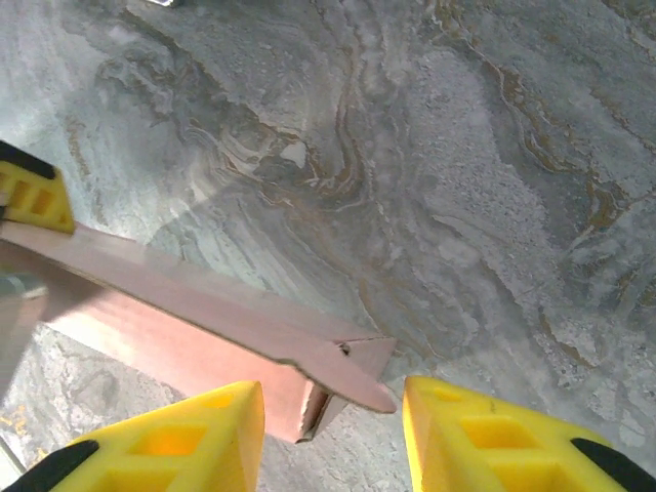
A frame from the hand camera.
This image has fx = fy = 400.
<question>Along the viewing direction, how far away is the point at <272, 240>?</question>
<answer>27.8 centimeters</answer>
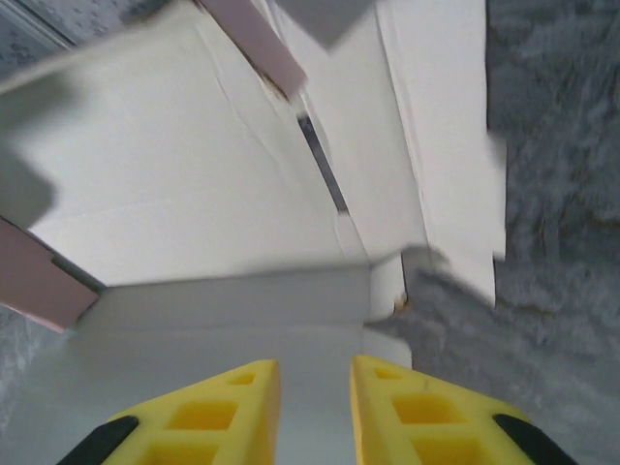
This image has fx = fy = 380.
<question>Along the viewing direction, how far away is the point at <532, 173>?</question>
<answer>24.0 centimeters</answer>
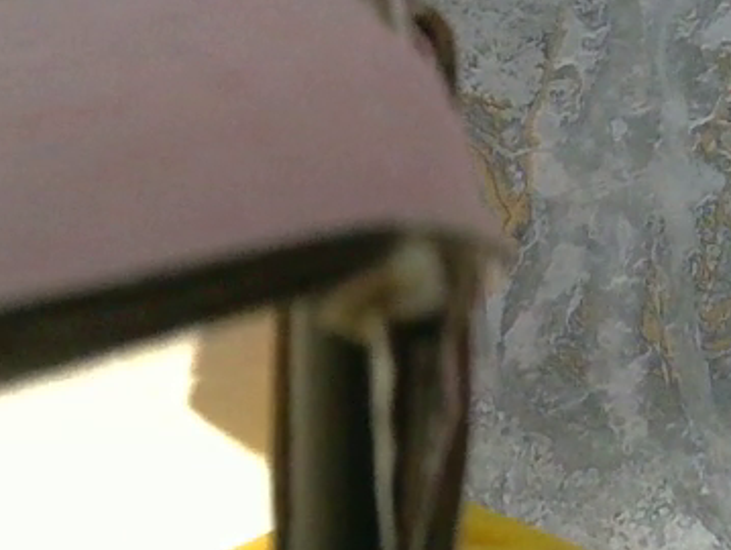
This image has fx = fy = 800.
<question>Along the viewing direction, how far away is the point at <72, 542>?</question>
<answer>14.2 centimeters</answer>
